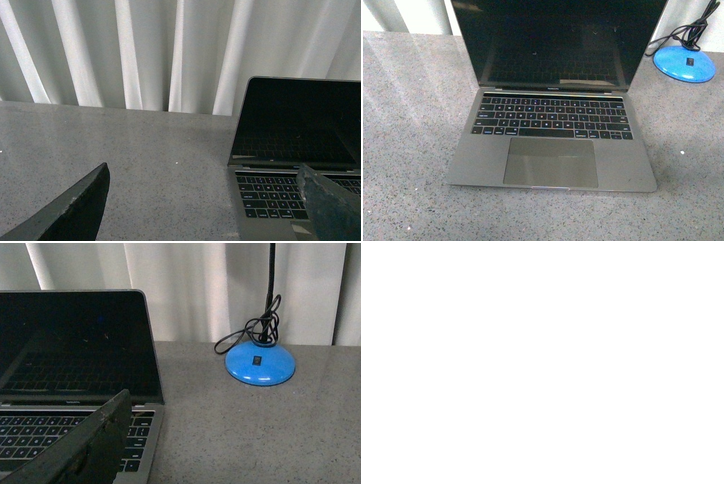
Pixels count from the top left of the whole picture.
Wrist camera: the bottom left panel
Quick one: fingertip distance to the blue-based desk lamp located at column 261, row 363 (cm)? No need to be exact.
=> Approximately 44 centimetres
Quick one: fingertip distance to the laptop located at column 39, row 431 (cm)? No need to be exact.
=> Approximately 45 centimetres
